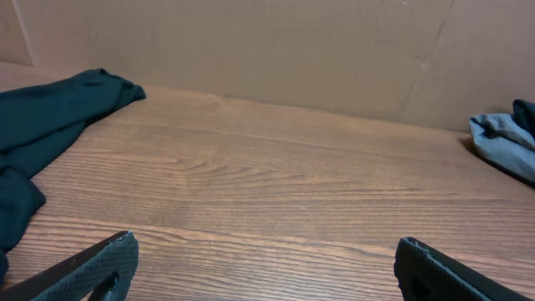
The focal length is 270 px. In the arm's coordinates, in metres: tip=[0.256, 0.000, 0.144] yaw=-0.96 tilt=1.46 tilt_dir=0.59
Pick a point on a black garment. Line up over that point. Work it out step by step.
Black garment: pixel (47, 111)
Going straight down, the gripper lands: below the image
Error right in the image ~ -0.291 m
Error up in the image ~ 0.288 m
Image right, in the arm's axes = (cos(yaw), sin(yaw)) = (cos(-0.96), sin(-0.96)) = (0.574, -0.819)
Image up, in the arm's axes = (-sin(yaw), cos(yaw)) = (0.819, 0.574)
Move = error right * image right + error up * image up = -0.291 * (0.574, -0.819) + 0.288 * (0.819, 0.574) = (0.069, 0.404) m
Target = tip + move = (0.256, 0.000) + (0.069, 0.404) = (0.325, 0.404) m
Length of the move = sqrt(0.069**2 + 0.404**2) = 0.410 m
Lined up before moving (within 0.02 m)? 0.410 >= 0.02, so no
